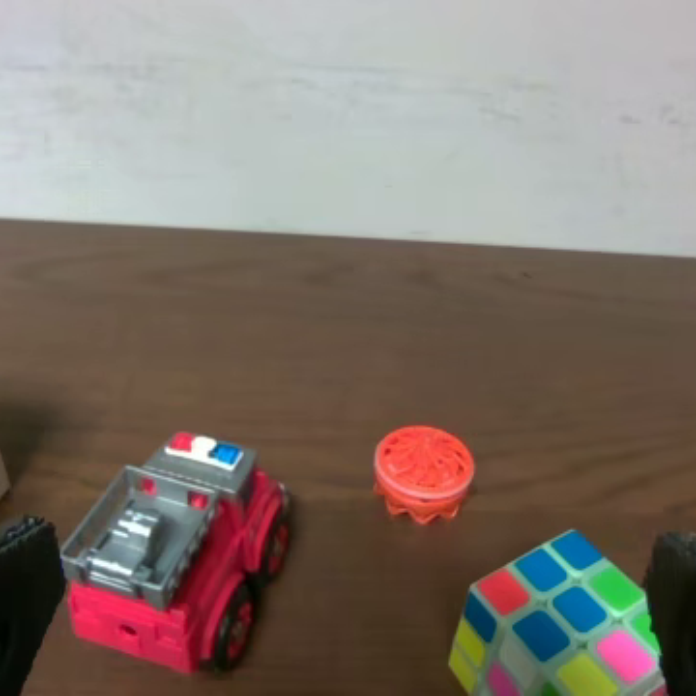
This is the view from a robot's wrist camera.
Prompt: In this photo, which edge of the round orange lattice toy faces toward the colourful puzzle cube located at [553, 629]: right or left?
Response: right

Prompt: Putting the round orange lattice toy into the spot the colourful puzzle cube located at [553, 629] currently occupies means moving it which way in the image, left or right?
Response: right

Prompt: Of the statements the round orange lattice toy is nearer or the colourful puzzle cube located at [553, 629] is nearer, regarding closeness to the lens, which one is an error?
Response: the round orange lattice toy is nearer

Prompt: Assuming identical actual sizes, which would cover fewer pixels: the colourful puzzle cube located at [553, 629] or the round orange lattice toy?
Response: the round orange lattice toy

